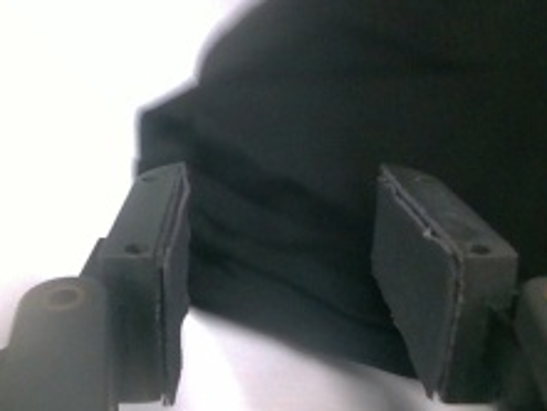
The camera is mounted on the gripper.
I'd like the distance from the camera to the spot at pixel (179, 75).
Around 14.8 centimeters
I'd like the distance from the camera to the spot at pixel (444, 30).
Around 13.7 centimeters
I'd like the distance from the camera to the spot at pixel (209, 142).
Around 12.4 centimeters
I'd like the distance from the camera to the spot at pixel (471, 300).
Around 7.2 centimeters
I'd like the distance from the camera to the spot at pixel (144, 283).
Around 6.9 centimeters
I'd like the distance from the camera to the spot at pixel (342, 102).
Around 13.5 centimeters
